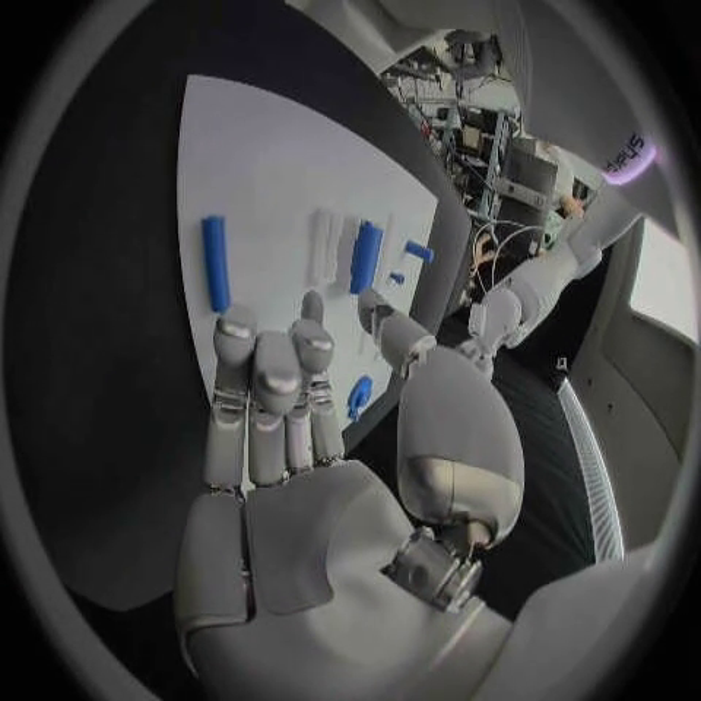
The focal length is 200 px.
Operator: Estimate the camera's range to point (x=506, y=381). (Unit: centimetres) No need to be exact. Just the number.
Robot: 174
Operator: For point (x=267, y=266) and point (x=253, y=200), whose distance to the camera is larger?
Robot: point (x=267, y=266)
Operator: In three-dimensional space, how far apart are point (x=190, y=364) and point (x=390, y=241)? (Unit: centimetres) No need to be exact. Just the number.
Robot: 25
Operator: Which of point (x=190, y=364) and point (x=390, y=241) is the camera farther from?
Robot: point (x=390, y=241)
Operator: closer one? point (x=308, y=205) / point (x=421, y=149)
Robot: point (x=308, y=205)
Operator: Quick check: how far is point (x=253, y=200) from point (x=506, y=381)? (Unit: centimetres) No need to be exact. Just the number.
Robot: 249
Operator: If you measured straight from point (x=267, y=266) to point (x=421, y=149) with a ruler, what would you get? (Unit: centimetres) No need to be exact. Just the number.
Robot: 25
